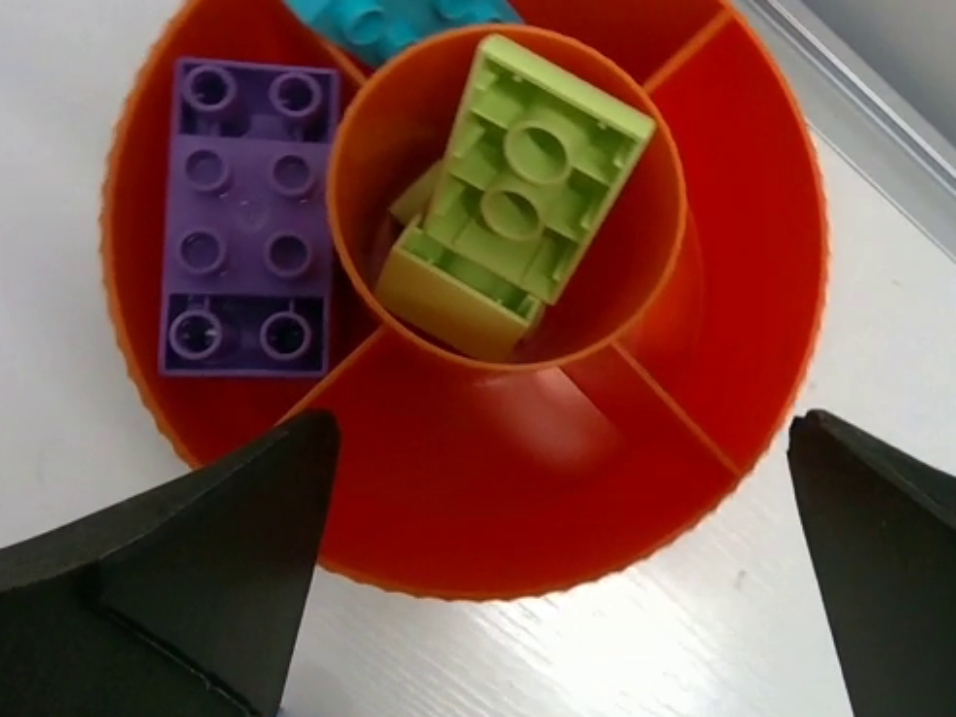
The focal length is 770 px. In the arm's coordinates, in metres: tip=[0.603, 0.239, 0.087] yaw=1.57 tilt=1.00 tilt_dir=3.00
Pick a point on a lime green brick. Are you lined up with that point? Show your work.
Lime green brick: pixel (543, 152)
Where the gripper would land if lowered straight down: (511, 423)
Offset right in the picture ≈ -0.007 m (measured in the arm's xy plane; from this camera angle, the point appears right of the landing spot)
Offset up in the picture ≈ 0.047 m
Picture right, in the arm's axes = (cos(yaw), sin(yaw)) = (cos(1.57), sin(1.57)) = (0.001, 1.000)
Picture up, in the arm's axes = (-sin(yaw), cos(yaw)) = (-1.000, 0.001)
Move = offset right × picture right + offset up × picture up = -0.007 × (0.001, 1.000) + 0.047 × (-1.000, 0.001) = (-0.047, -0.007) m
Target = tip + move = (0.603, 0.239) + (-0.047, -0.007) = (0.556, 0.232) m
Distance to move = √((-0.047)² + (-0.007)²) = 0.048 m
Lined up (within 0.02 m)? 0.048 ≥ 0.02, so no
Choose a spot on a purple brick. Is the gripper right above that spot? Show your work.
Purple brick: pixel (247, 243)
Where the gripper would land if lowered straight down: (511, 423)
Offset right in the picture ≈ -0.060 m
Offset up in the picture ≈ 0.035 m
Picture right, in the arm's axes = (cos(yaw), sin(yaw)) = (cos(1.57), sin(1.57)) = (0.001, 1.000)
Picture up, in the arm's axes = (-sin(yaw), cos(yaw)) = (-1.000, 0.001)
Move = offset right × picture right + offset up × picture up = -0.060 × (0.001, 1.000) + 0.035 × (-1.000, 0.001) = (-0.035, -0.060) m
Target = tip + move = (0.603, 0.239) + (-0.035, -0.060) = (0.568, 0.179) m
Distance to move = √((-0.035)² + (-0.060)²) = 0.069 m
Lined up (within 0.02 m)? 0.069 ≥ 0.02, so no
